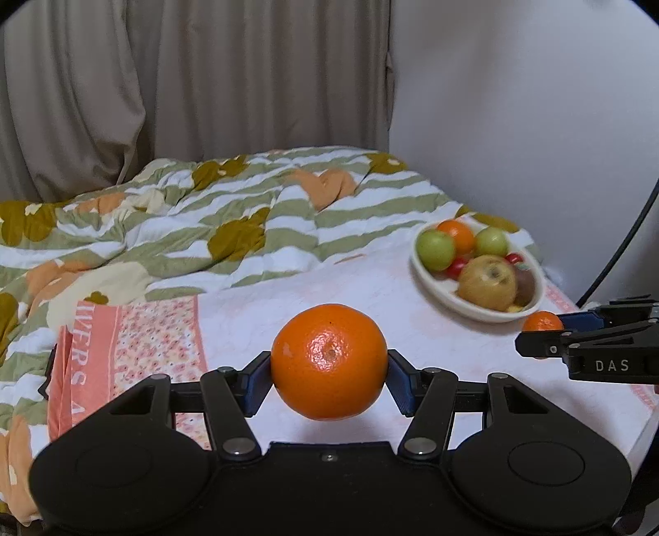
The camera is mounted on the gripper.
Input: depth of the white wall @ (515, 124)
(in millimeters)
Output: 738 mm.
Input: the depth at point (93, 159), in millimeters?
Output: I'd estimate 876 mm.
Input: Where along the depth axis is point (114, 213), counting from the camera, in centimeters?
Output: Somewhere near 74.3 cm.
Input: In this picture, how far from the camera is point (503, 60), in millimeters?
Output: Around 654 mm.
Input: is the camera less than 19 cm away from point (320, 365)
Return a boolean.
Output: true
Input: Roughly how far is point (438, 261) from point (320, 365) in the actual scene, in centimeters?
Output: Around 27.8 cm, point to point.
